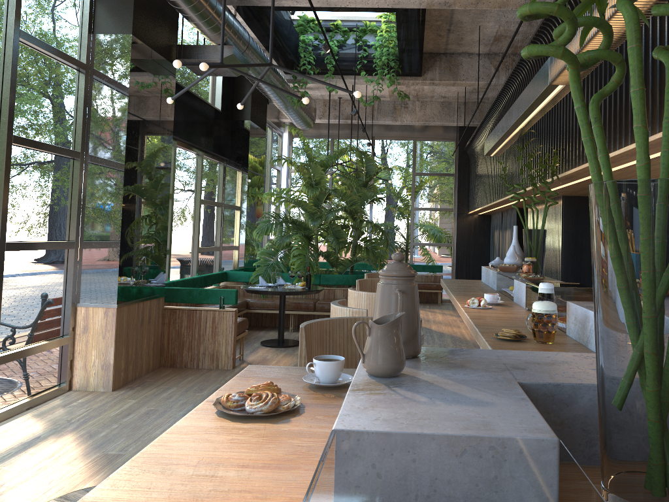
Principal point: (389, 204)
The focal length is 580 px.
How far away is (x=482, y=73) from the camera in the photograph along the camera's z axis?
366 inches

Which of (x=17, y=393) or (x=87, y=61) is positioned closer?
(x=17, y=393)

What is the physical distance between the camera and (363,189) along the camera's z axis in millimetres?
9581

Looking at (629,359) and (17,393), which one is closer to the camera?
(629,359)

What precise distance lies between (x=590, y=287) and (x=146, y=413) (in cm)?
359

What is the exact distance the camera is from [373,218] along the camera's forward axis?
44.3 ft

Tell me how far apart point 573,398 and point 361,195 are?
28.5 ft

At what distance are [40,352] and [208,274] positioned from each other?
3.56m

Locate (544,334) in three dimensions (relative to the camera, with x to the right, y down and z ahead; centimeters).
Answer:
(63, 53, 236)

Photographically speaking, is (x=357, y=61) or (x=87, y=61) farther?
(x=357, y=61)

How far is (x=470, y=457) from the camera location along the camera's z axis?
0.72 meters

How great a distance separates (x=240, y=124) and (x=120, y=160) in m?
4.15

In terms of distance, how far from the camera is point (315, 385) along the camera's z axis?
5.28 feet

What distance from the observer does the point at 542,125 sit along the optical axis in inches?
235

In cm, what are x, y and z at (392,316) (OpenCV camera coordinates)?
(1, 23, 117)

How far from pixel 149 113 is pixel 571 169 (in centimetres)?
409

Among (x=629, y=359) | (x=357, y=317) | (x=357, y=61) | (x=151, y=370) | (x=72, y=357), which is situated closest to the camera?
(x=629, y=359)

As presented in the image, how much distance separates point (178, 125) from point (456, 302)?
4.84m

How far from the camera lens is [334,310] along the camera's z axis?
291 cm

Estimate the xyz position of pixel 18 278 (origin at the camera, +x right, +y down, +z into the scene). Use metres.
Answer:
(-2.93, 0.58, 4.58)

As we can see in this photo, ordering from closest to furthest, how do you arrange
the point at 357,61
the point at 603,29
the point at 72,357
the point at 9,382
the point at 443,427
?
1. the point at 443,427
2. the point at 603,29
3. the point at 9,382
4. the point at 72,357
5. the point at 357,61

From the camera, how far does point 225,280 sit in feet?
29.9

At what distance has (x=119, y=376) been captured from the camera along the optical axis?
5.34m
